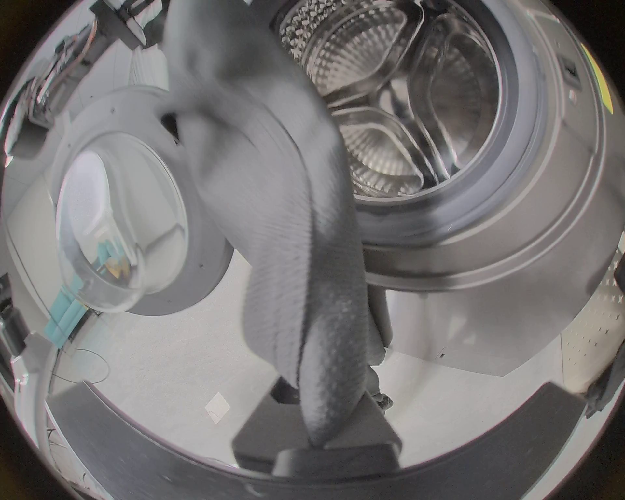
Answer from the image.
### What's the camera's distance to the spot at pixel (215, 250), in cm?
27.4 cm.

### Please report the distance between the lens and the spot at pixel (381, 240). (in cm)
17.8 cm.

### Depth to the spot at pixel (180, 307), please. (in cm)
29.7 cm.

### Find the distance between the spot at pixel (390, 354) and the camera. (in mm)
337 mm.

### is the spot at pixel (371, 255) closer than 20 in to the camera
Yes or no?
Yes.

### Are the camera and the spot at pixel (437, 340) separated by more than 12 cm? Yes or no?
Yes.

